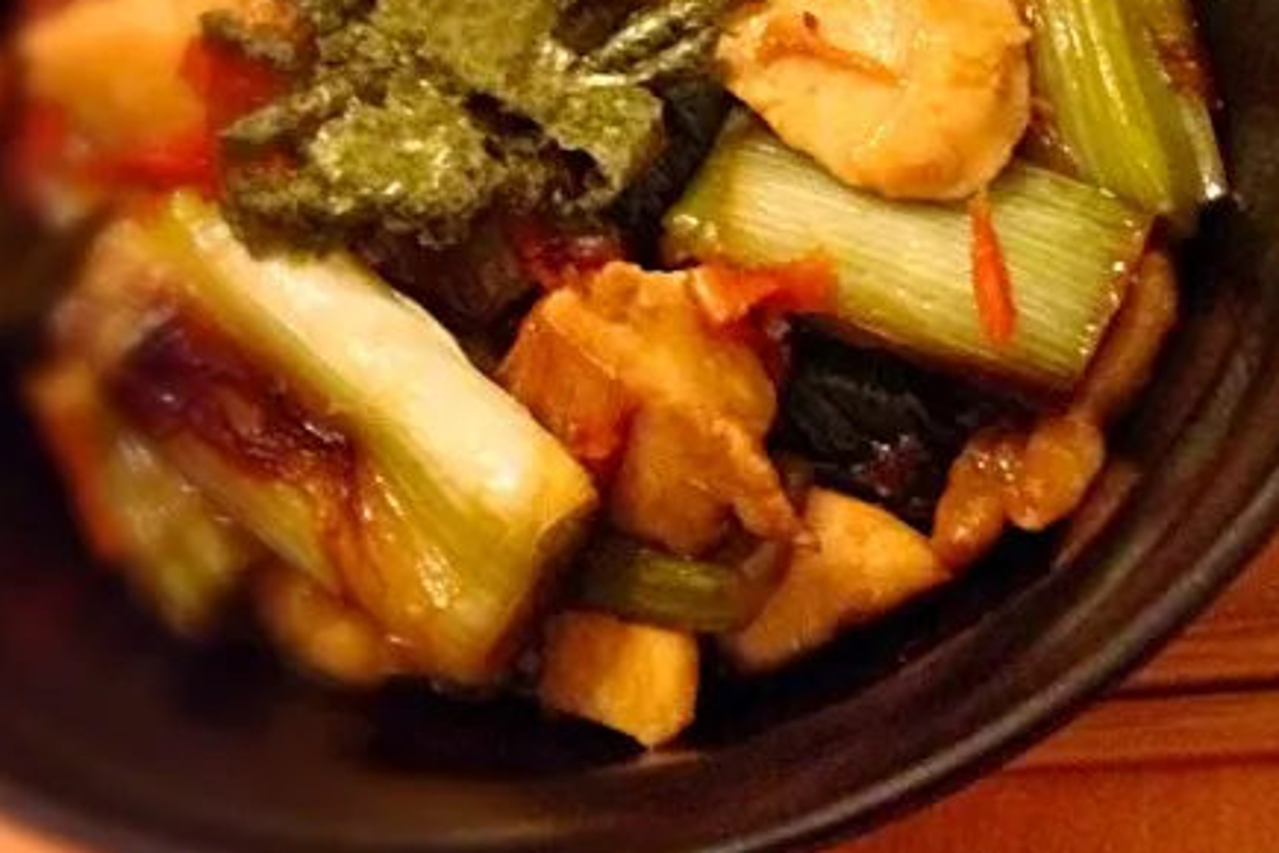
Calculate the distance from the green herb garnish seen at (460,54) to the green onion piece seen at (339,430). Use cm. Just the number.
3.8
What's the z-distance of the spot at (433,660) from the camera? Use cm. Just the number.
33.0
What's the distance to the green onion piece seen at (339,430) from the camera position? Use cm. Just the number.
32.9
is the camera less than 80 cm away from the green herb garnish seen at (460,54)
Yes
Straight-line distance, the spot at (433,660) to the spot at (1062,483)? Use cm. Just the number.
6.3
